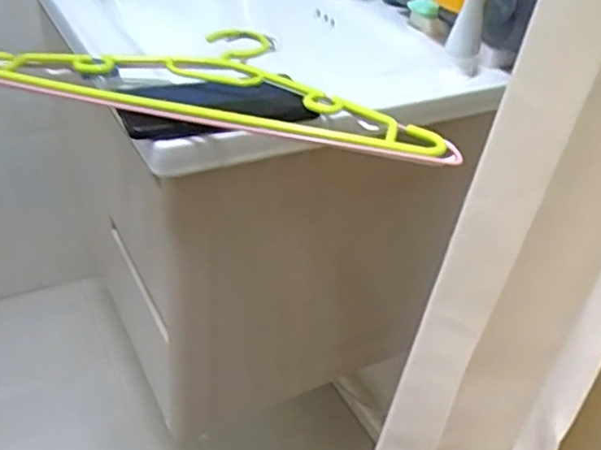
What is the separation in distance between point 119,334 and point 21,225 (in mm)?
333

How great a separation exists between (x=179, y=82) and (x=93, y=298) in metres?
1.012

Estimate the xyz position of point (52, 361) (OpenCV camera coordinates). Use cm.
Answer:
(-58.4, 32.1, 141.6)

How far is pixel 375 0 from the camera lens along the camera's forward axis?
814 millimetres

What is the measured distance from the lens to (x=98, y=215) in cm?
138.0

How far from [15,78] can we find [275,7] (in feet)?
1.578

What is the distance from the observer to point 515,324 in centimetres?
36.1

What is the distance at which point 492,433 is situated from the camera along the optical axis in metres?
0.431

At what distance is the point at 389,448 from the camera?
549 millimetres

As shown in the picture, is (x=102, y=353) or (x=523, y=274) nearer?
(x=523, y=274)

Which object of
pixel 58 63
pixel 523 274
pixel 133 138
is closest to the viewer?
pixel 523 274

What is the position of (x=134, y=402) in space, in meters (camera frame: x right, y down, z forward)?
(-0.378, 0.405, 1.380)

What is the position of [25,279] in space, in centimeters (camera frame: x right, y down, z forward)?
(-64.7, 12.9, 141.2)

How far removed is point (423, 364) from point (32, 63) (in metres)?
0.417

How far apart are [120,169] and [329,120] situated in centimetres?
87.7

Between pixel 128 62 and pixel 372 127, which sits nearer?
pixel 372 127

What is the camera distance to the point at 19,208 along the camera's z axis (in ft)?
4.398

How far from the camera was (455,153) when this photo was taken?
17.79 inches

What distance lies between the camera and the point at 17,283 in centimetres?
140.8

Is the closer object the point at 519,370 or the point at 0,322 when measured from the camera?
the point at 519,370

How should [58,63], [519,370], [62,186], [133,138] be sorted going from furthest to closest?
[62,186] → [58,63] → [133,138] → [519,370]

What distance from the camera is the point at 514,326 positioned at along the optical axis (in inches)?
14.28

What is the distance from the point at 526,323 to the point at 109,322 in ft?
3.968
